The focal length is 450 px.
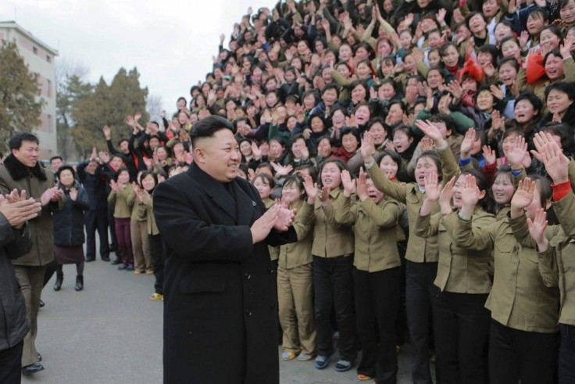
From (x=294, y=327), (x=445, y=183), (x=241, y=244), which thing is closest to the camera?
(x=241, y=244)

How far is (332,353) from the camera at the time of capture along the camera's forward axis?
185 inches

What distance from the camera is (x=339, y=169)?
4.51m

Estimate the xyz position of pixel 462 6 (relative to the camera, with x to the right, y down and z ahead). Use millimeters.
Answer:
(2984, -3164, 7750)

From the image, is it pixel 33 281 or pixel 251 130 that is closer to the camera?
pixel 33 281

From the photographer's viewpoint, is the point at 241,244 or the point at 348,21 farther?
the point at 348,21

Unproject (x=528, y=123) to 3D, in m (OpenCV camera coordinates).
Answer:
(2.37, -0.68, 4.46)

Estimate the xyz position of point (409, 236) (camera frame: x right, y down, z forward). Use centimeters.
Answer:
(109, 40, 404)

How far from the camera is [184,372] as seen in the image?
2.26 metres

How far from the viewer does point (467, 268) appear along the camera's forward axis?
346 cm

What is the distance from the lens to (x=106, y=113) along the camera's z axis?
39.2 metres

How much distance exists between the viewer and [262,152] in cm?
756

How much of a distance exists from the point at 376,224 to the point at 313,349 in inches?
64.3

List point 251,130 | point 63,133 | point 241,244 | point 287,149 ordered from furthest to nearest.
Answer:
1. point 63,133
2. point 251,130
3. point 287,149
4. point 241,244

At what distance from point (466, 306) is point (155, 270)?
17.2ft

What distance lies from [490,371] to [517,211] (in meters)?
1.17

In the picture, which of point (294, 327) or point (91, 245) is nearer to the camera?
point (294, 327)

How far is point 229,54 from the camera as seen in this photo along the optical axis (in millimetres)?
14969

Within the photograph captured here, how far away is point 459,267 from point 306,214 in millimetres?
1649

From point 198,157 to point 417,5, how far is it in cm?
755

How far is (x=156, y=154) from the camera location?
952 cm

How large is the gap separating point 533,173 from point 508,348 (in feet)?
5.16

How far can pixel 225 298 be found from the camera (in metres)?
2.26
